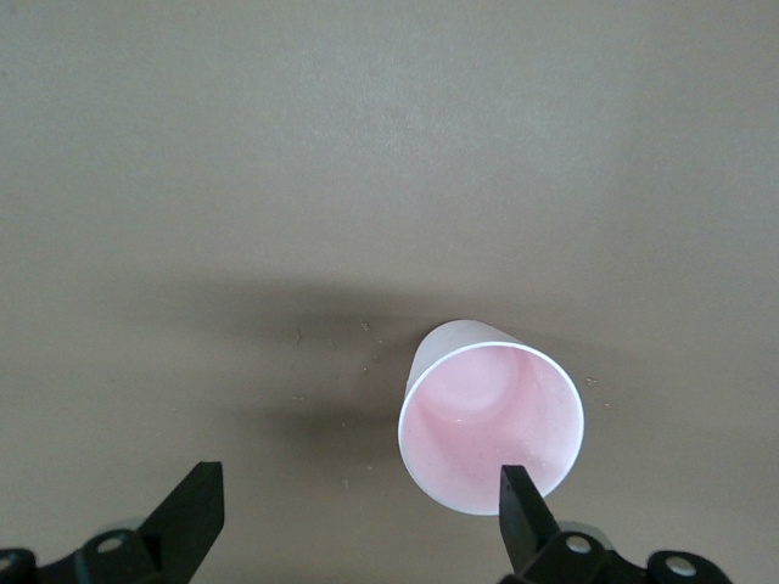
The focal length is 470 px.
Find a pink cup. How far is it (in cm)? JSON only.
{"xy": [488, 404], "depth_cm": 27.3}
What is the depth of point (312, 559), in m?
0.293
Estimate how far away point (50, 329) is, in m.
0.262
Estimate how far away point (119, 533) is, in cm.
10.7
